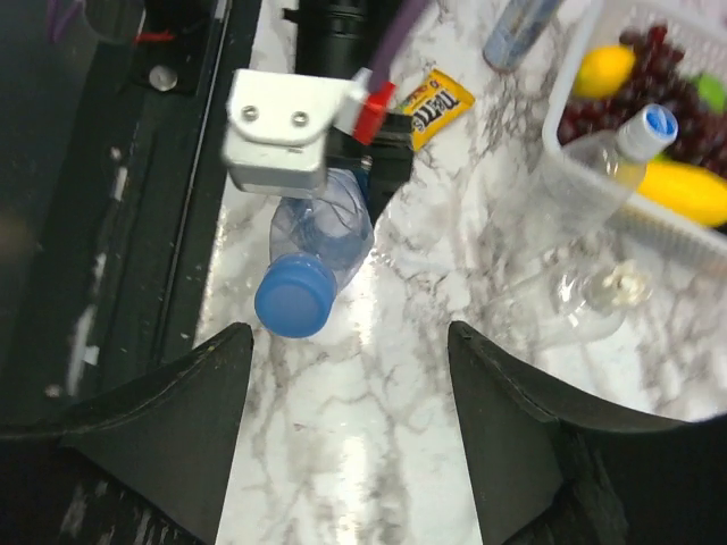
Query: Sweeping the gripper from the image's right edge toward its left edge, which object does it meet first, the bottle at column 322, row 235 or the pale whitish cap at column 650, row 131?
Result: The pale whitish cap.
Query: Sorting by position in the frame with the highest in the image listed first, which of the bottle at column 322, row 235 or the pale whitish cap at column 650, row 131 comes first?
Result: The pale whitish cap.
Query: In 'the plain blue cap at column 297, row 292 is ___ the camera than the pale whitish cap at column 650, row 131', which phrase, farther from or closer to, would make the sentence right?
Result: Closer to.
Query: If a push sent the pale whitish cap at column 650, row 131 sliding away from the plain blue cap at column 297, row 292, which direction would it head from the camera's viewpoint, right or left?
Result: Right.
